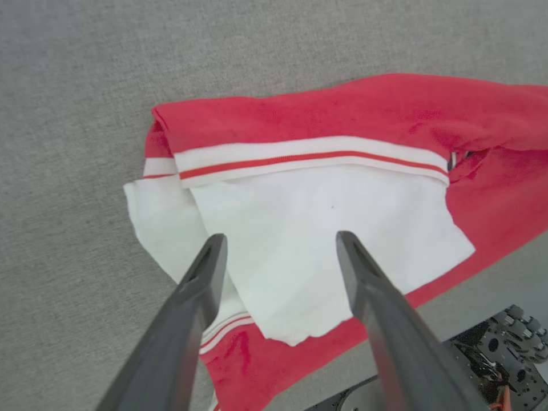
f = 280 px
**If I'm looking through this camera, how far away is the white sleeve at [320, 229]?
(1) 166 millimeters
(2) 267 millimeters**
1

**What distance separates the spot at [39, 141] from the camera?
(1) 405 millimeters
(2) 289 millimeters
(3) 206 millimeters
(4) 147 millimeters**
4

**Say which is nearer to the lens: the spot at [363, 359] or the spot at [89, 125].
(1) the spot at [363, 359]
(2) the spot at [89, 125]**
2

**Check whether the distance from the camera to the spot at [162, 281] exceeds 390 millimeters.
(1) No
(2) Yes**
1

**How far off is the spot at [62, 108] from whoever took this picture?
(1) 77 millimeters
(2) 149 millimeters**
2

**Depth estimate for the spot at [21, 16], please.
(1) 90 millimeters
(2) 145 millimeters
(3) 235 millimeters**
2

**More than 70 millimeters between the camera and the spot at [18, 351]?
(1) Yes
(2) No**
1

